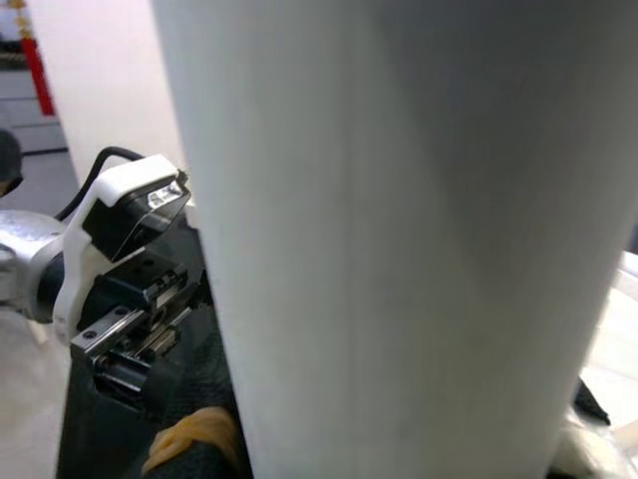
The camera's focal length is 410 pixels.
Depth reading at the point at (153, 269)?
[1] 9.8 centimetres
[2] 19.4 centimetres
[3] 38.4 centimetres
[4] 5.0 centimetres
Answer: [2]
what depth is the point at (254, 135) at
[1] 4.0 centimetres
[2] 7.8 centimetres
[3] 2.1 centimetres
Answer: [1]
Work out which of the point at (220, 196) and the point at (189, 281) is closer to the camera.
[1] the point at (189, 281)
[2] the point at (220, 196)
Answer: [2]
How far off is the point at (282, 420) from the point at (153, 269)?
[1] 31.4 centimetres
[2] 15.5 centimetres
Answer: [2]
